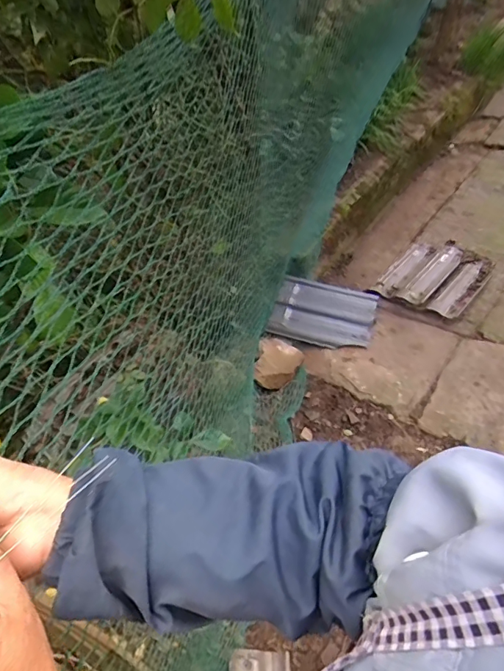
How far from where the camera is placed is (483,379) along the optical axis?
167.1cm

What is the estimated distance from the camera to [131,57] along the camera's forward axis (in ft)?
1.414

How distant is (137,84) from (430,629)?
49.2 cm

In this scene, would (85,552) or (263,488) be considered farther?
(263,488)

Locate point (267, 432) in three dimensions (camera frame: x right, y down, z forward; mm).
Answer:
(54, 328, 1577)

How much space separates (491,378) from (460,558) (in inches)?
64.84

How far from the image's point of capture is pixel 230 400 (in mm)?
1602

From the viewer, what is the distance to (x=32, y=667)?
0.227 m

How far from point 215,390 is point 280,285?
1.887ft

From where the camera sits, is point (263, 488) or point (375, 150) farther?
point (375, 150)

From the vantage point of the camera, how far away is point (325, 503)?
0.305 metres

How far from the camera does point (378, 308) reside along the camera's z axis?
1.933 metres

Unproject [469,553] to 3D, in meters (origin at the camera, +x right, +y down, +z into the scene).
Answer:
(0.096, 0.096, 0.205)

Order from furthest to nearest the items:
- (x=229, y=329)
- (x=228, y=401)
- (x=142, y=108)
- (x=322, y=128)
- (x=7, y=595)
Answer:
(x=322, y=128) → (x=229, y=329) → (x=228, y=401) → (x=142, y=108) → (x=7, y=595)

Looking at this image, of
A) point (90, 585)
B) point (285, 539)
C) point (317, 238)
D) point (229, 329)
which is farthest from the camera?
point (317, 238)

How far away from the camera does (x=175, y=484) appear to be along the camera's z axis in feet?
1.047

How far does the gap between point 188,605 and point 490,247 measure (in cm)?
229.3

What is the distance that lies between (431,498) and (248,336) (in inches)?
61.45

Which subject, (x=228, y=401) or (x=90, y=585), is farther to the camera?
(x=228, y=401)

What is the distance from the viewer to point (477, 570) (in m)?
0.201

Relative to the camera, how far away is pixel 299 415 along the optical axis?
5.296 ft

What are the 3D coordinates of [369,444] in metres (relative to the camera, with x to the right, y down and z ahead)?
(0.385, 0.356, 1.515)

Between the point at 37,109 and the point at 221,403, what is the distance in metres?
1.300
